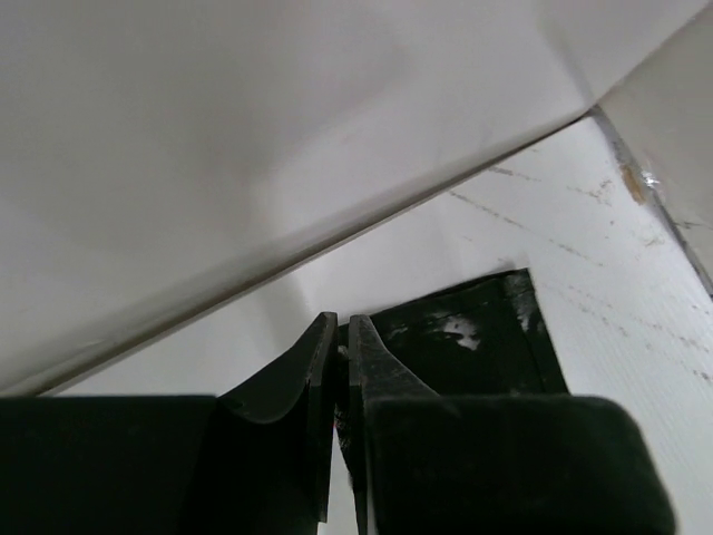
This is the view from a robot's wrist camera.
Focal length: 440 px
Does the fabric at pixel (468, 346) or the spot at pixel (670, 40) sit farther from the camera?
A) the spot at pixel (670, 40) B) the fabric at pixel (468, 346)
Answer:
B
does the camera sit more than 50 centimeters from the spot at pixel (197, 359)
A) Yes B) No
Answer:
B
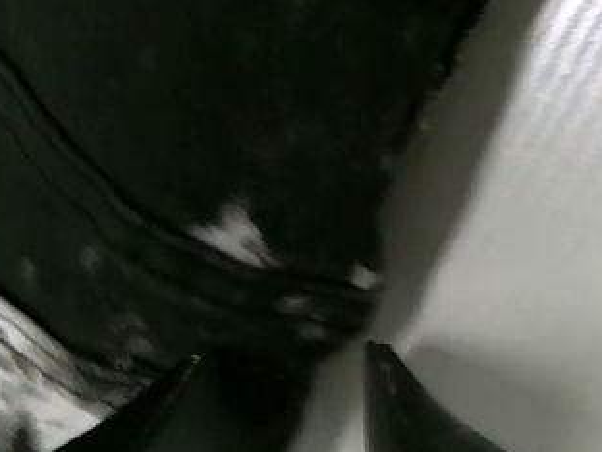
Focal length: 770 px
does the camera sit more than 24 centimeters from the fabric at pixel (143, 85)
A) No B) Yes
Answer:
A
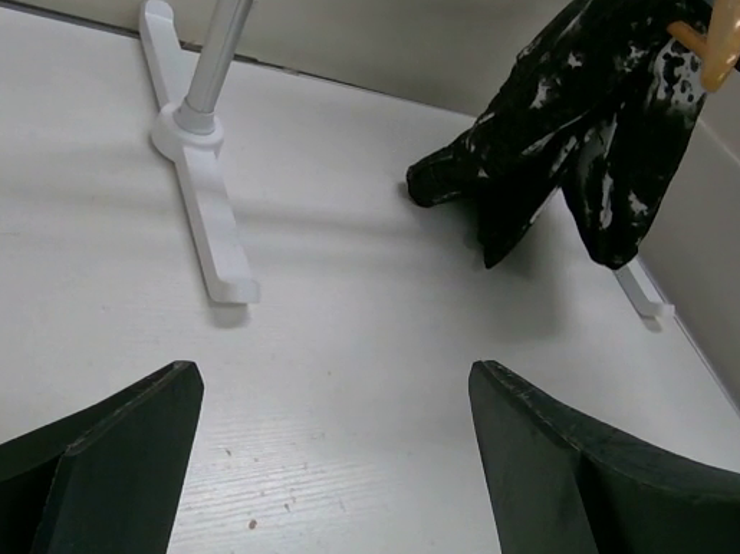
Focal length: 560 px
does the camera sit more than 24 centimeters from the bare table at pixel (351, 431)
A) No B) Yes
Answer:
B
